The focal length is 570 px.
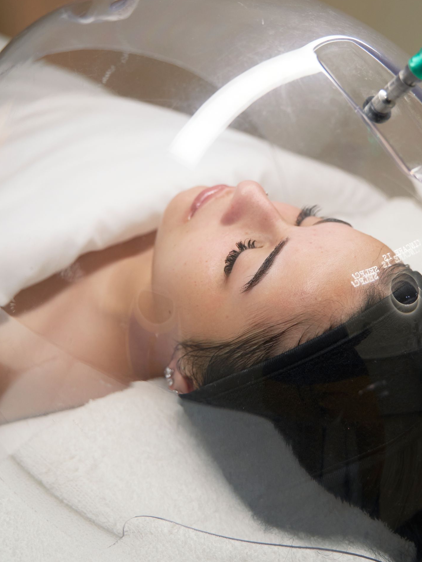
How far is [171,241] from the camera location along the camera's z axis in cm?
68

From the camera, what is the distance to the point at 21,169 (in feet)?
2.27

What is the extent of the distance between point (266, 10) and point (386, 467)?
1.88ft

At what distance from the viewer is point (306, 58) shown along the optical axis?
647 mm

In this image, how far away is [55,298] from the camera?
64cm

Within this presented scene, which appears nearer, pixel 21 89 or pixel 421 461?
pixel 421 461

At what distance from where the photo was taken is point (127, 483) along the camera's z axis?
2.01 feet

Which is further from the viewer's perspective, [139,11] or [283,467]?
[139,11]

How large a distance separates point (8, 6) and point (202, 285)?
2.14 metres

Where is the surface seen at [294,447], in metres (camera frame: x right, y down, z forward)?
(0.08, 0.17, 0.58)

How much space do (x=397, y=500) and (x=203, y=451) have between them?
8.5 inches

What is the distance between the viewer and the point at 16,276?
0.66 metres

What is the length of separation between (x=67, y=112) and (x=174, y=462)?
44 cm

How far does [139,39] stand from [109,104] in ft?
0.30

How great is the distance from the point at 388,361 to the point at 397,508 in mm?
187

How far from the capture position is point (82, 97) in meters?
0.71

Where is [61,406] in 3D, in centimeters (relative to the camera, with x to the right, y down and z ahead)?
(-16, 14, 63)

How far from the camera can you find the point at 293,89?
0.66m

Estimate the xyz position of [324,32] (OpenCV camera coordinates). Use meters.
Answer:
(0.14, -0.30, 0.68)

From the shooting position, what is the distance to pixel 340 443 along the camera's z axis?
57 cm

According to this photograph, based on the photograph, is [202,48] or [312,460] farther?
[202,48]
